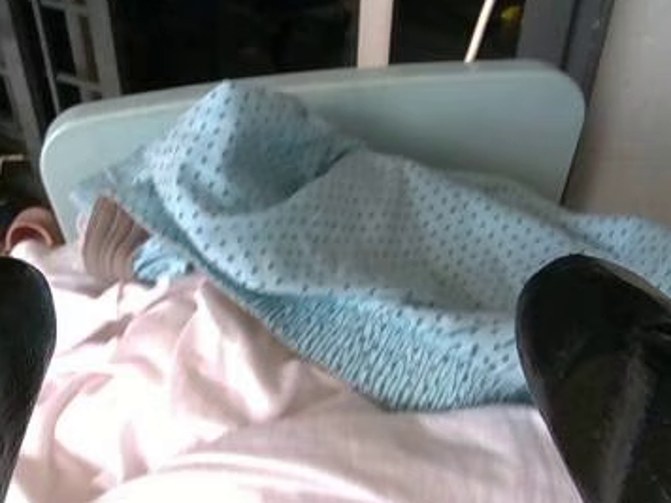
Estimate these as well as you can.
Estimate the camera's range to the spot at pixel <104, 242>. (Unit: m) 0.343 m.
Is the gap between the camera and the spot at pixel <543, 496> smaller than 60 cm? Yep.
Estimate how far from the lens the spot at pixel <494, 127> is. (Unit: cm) 54.3 cm.
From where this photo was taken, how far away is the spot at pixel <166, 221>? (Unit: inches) 12.7 in.
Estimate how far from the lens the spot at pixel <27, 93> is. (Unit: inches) 51.9 in.
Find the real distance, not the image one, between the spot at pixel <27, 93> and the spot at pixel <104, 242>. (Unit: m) 1.105 m.
